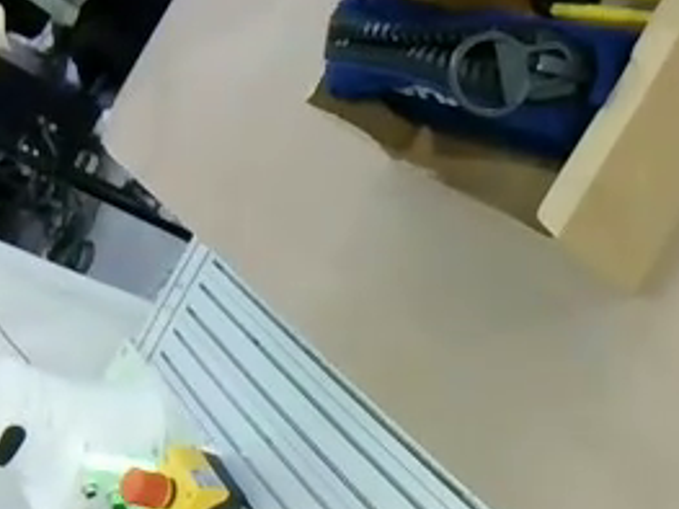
**Order the cardboard box near (669, 96) and the spot at (540, 285) by distance to the camera: which is closest?**
The cardboard box near (669, 96).

**Order the spot at (182, 161) and the navy pencil case near (424, 71) by distance to the camera: which is closest?**
The navy pencil case near (424, 71).

**Order the spot at (73, 228) and the spot at (574, 282) by distance to the camera: which is closest?**
The spot at (574, 282).

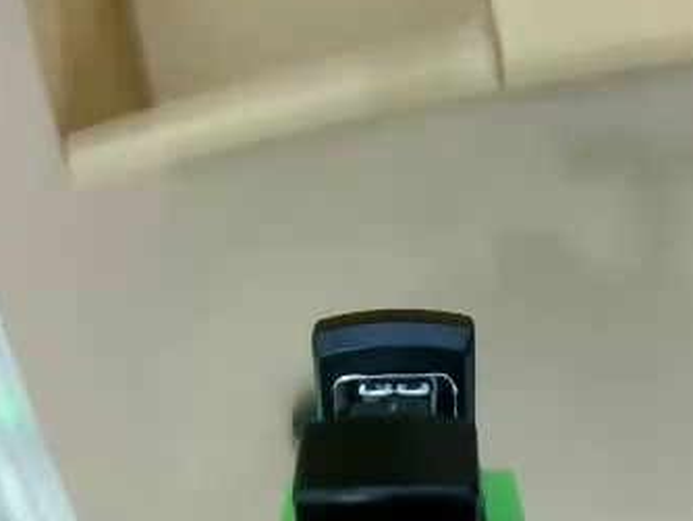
**Order the spot at (108, 223) and the spot at (362, 387) by distance to the camera: which is closest?**
The spot at (362, 387).

**Order the spot at (96, 370) and the spot at (588, 192) by distance to the camera: which is closest?**
The spot at (588, 192).

**Order the spot at (19, 505) and the spot at (600, 216) by distance to the camera: which is closest?**
The spot at (600, 216).

